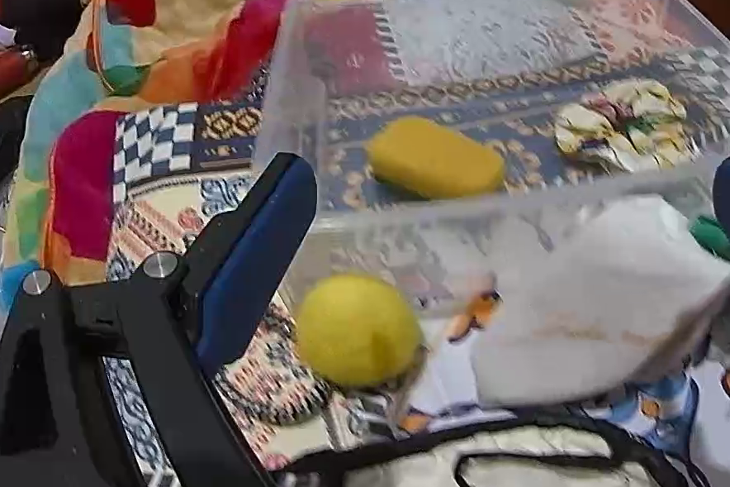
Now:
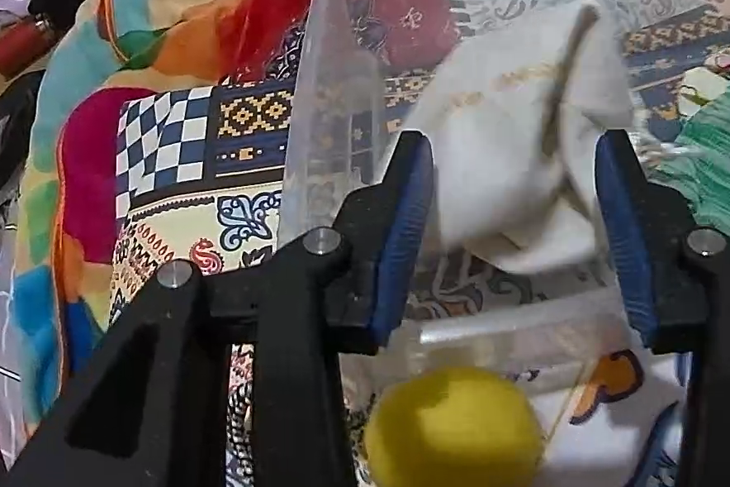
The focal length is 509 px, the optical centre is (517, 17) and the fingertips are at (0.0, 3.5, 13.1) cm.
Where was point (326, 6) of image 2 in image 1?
[288, 48]
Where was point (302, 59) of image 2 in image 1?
[268, 89]
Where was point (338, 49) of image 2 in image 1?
[297, 81]
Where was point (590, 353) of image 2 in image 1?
[466, 293]
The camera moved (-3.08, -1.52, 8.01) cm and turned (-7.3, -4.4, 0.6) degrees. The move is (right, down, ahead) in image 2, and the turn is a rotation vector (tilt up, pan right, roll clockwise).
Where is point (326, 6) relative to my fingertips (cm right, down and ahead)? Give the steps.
Match in image 1: (288, 48)
Lens distortion: too large to triangulate
Estimated depth ~ 16.9 cm
Right of the camera ~ -6.7 cm
Down from the camera ~ -0.4 cm
Offset = (right, down, depth) - fingertips = (-6.7, -0.4, 16.9) - (0.0, 3.5, 13.1) = (-6.7, -3.9, 3.8) cm
Would the fingertips close on that exact spot? no
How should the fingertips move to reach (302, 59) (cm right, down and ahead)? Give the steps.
Match in image 1: (268, 89)
Lens distortion: too large to triangulate
Estimated depth ~ 14.6 cm
Right of the camera ~ -6.6 cm
Down from the camera ~ 1.3 cm
Offset = (right, down, depth) - fingertips = (-6.6, 1.3, 14.6) - (0.0, 3.5, 13.1) = (-6.6, -2.2, 1.5) cm
Would the fingertips close on that exact spot? no
